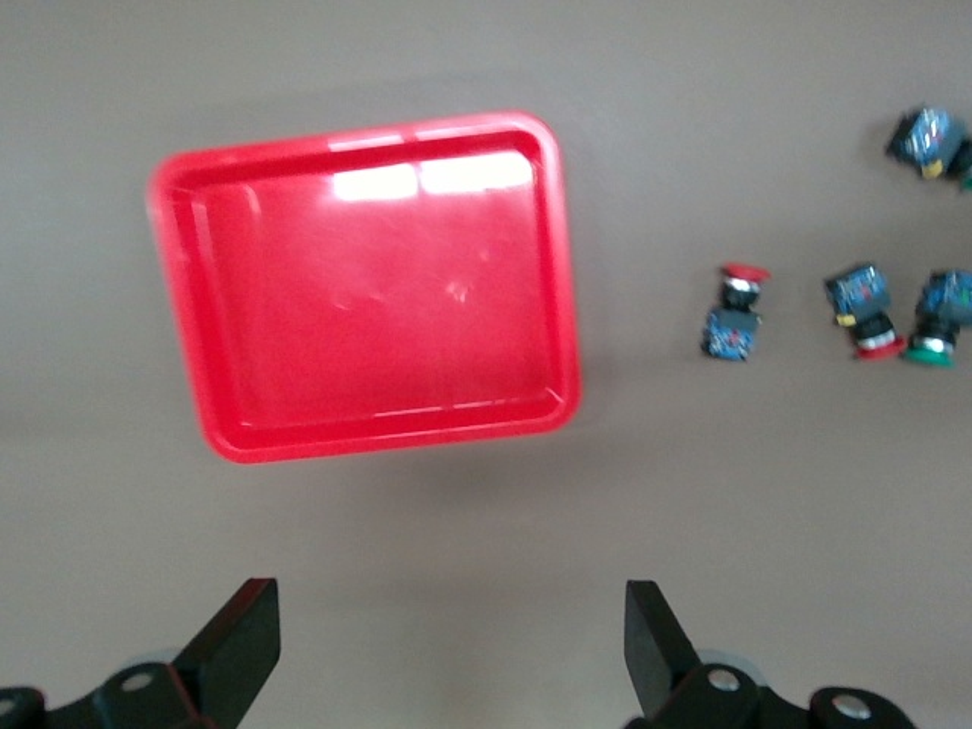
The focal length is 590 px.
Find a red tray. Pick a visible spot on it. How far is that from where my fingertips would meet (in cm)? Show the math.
Where the fingertips would meet: pixel (453, 593), depth ≈ 16.4 cm
Red tray: pixel (369, 281), depth ≈ 51.4 cm
Forward = object depth − fingertip depth = 51.4 − 16.4 = 35.0 cm
Right of the fingertips ≈ -9.5 cm
Down from the fingertips ≈ -14.0 cm
Straight-line distance = √(forward² + right² + down²) = √(35.0² + (-9.5)² + (-14.0)²) = 38.9 cm
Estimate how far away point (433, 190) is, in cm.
49.7
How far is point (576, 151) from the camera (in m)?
0.489
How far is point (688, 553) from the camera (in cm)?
56.8
